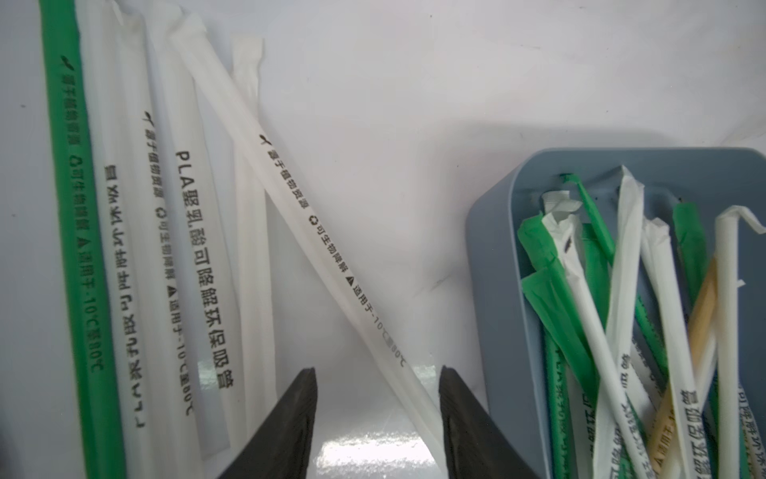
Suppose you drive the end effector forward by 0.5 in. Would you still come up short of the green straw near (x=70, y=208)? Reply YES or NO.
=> YES
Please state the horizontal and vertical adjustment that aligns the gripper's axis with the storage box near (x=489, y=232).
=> 4.8 cm right, 3.6 cm up
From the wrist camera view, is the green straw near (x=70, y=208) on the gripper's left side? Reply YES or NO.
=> YES
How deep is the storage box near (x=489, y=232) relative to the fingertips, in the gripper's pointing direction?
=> 4.2 cm
